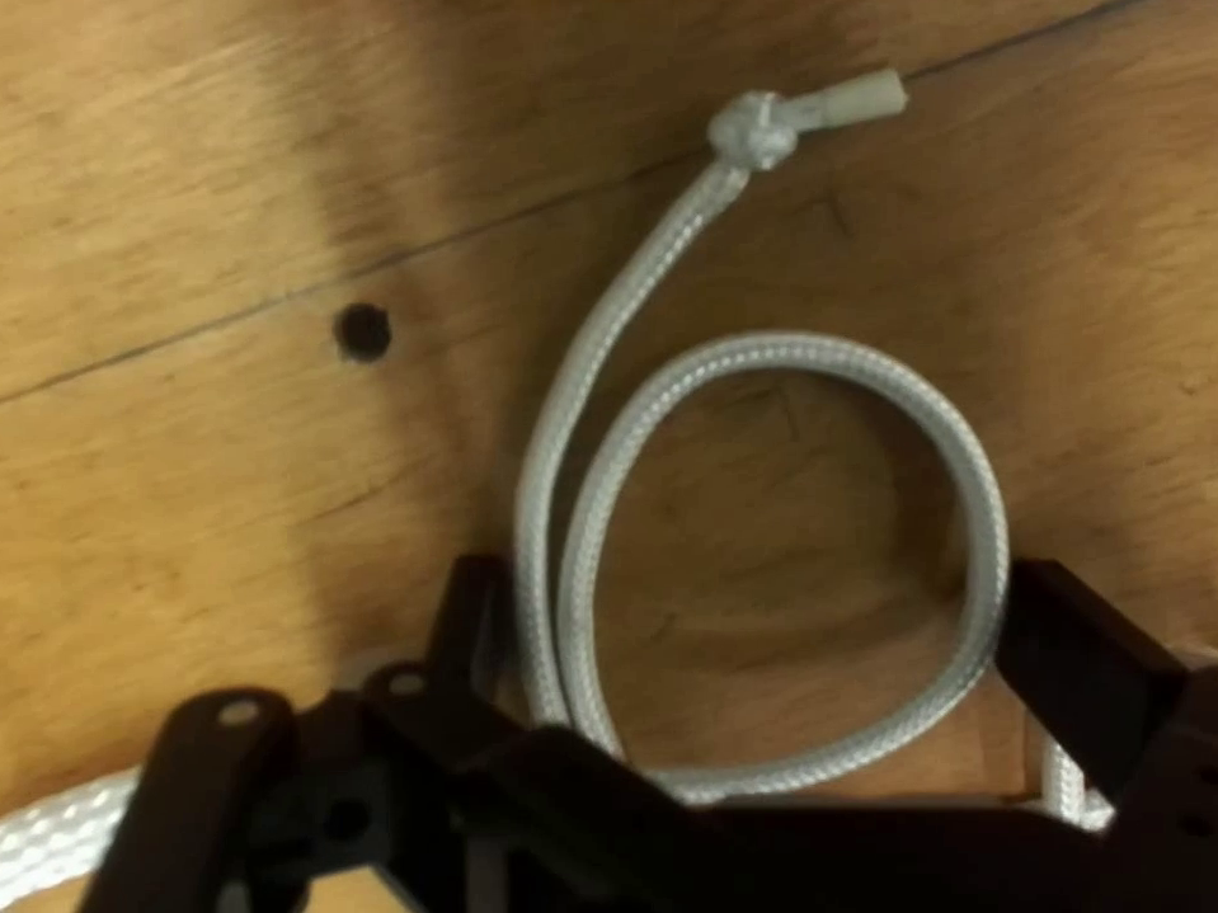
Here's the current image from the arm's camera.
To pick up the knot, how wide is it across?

0.4 in

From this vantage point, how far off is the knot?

5.4 in

